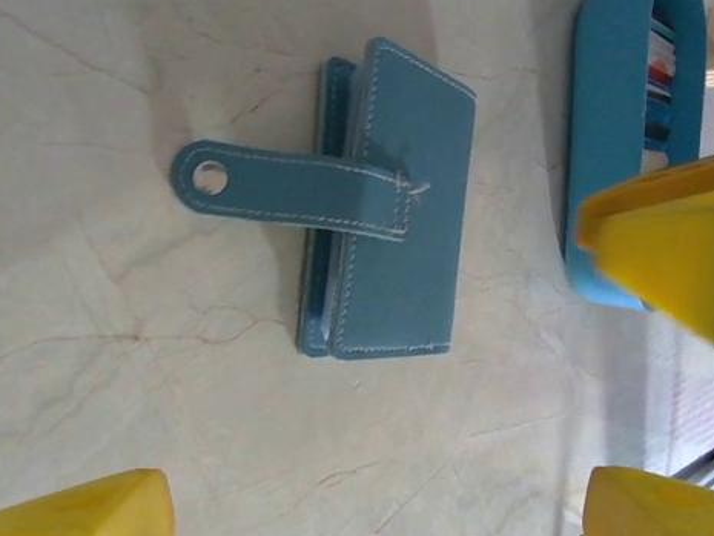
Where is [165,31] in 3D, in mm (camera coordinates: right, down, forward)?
(-53, -65, 167)

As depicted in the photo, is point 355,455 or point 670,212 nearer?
point 670,212

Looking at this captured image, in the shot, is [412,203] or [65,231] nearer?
[65,231]

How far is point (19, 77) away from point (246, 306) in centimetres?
8.9

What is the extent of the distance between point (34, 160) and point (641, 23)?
283mm

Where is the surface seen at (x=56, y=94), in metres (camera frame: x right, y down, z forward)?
(-0.074, -0.042, 0.149)

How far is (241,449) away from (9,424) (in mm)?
72

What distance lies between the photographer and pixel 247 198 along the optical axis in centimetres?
17.9

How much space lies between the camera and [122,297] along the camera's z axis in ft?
0.542

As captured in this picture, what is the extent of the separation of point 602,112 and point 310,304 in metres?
0.203

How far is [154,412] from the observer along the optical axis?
175mm

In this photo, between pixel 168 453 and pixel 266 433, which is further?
pixel 266 433

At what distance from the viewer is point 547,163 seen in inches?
12.78

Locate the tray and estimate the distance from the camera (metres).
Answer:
[611,132], 0.311 metres

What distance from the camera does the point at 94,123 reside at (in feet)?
0.512

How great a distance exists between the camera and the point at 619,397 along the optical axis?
433 mm

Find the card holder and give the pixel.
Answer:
(396, 224)

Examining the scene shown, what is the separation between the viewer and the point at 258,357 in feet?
0.657

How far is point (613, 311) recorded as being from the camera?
410 mm
